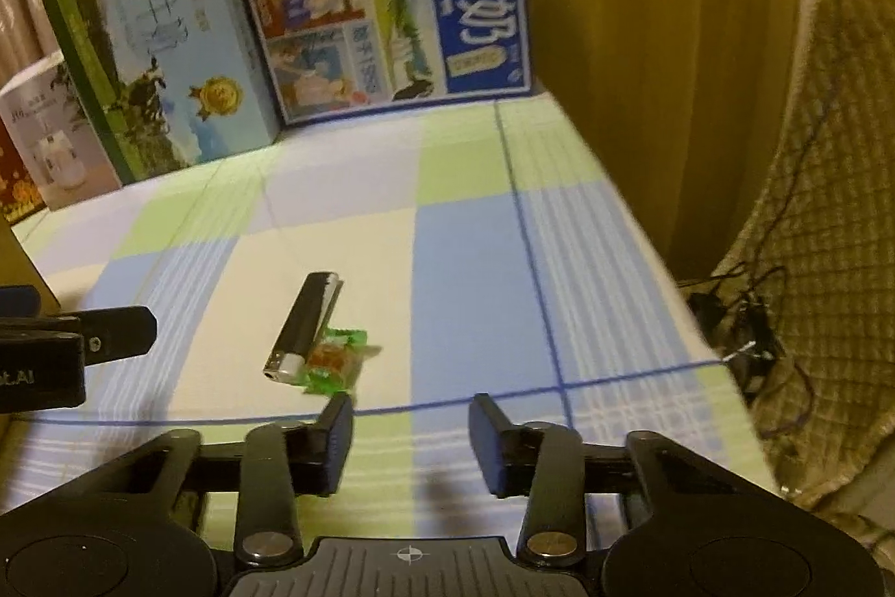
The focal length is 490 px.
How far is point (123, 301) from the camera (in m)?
0.351
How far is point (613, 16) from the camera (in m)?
0.508
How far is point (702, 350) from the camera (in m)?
0.229
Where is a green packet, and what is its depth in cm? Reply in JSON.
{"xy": [336, 358], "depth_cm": 25.6}
